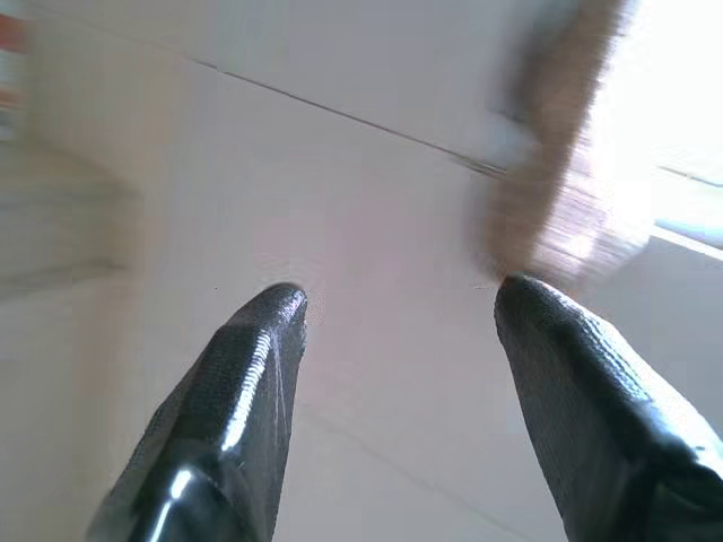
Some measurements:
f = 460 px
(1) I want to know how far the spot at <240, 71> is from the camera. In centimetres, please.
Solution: From the lens, the spot at <240, 71> is about 40.0 cm away.
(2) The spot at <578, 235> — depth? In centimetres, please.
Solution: From where the picture was taken, the spot at <578, 235> is about 27.7 cm away.
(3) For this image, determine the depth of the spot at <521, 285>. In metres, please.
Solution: The range from the camera to the spot at <521, 285> is 0.095 m.
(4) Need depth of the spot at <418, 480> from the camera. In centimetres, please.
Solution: The camera sees the spot at <418, 480> at a depth of 36.9 cm.
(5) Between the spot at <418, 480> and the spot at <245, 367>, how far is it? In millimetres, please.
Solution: A straight line from the spot at <245, 367> to the spot at <418, 480> would be 349 mm long.
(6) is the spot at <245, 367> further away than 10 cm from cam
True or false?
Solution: False
